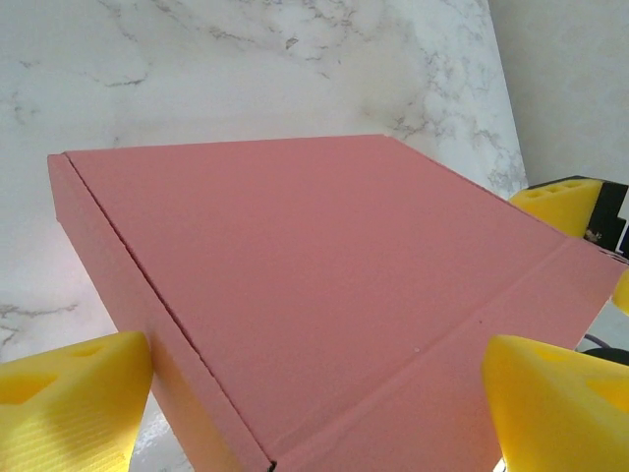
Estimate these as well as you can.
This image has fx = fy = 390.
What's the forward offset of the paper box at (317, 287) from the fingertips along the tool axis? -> roughly 0.7 inches
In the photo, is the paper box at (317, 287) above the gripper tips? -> yes
